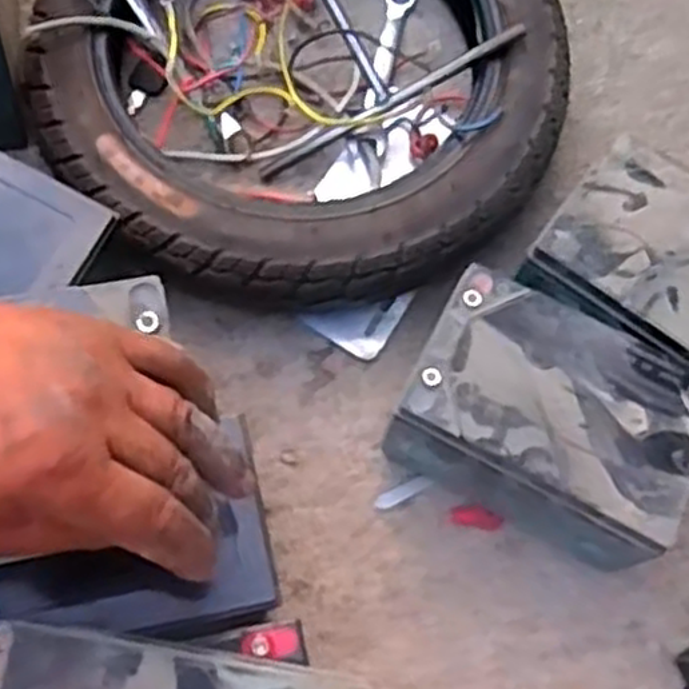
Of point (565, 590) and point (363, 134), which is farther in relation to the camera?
point (363, 134)

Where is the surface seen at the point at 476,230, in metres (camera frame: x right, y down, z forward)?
(0.080, -0.071, 0.573)

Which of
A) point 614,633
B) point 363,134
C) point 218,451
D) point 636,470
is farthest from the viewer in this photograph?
point 363,134

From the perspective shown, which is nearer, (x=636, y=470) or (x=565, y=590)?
(x=636, y=470)

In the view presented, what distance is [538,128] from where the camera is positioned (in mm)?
588

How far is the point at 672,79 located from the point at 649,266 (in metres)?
0.23

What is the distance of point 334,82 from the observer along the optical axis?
660 mm

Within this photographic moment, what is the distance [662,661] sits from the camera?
0.57 metres

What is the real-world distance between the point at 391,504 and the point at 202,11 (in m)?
0.38

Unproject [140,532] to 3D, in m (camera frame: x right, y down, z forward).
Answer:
(-0.074, 0.067, 0.339)

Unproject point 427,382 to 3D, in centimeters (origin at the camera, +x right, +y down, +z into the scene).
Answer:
(4.3, 1.9, 50.2)

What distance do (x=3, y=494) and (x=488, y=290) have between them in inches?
11.70

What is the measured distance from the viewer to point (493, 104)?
23.52 inches

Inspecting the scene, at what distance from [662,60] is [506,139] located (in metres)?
0.19

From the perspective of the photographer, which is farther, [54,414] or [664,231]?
[664,231]

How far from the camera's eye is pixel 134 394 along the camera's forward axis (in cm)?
35.3

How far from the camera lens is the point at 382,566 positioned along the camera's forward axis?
1.877ft

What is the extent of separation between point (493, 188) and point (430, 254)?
0.06 m

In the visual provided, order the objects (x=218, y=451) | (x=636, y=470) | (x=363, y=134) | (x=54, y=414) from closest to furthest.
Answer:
(x=54, y=414) → (x=218, y=451) → (x=636, y=470) → (x=363, y=134)

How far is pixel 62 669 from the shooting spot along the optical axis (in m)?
0.35

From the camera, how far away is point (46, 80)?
1.867ft

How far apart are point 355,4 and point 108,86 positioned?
0.666ft

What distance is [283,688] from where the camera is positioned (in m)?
0.37
